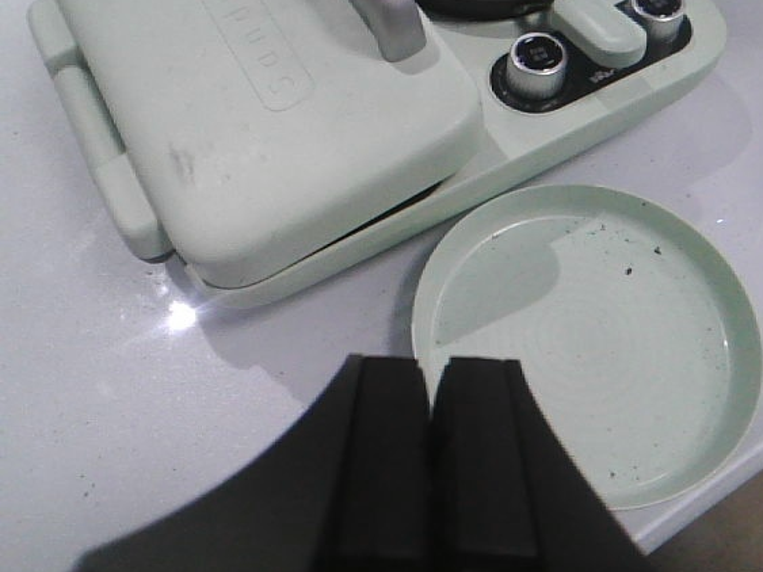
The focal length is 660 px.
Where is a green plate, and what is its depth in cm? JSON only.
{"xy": [625, 317], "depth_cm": 37.7}
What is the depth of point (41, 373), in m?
0.366
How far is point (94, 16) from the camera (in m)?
0.357
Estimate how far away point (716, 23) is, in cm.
41.2
